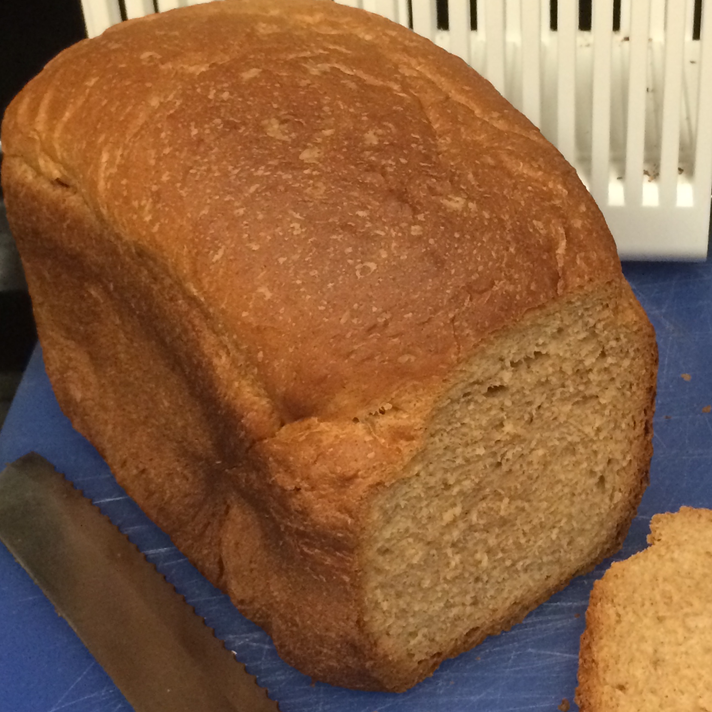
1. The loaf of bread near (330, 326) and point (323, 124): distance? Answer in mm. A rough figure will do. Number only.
57
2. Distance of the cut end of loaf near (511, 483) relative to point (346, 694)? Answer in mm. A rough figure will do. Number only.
67
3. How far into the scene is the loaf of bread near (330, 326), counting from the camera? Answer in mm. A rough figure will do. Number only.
435
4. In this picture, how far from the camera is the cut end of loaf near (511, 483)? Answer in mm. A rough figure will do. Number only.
466
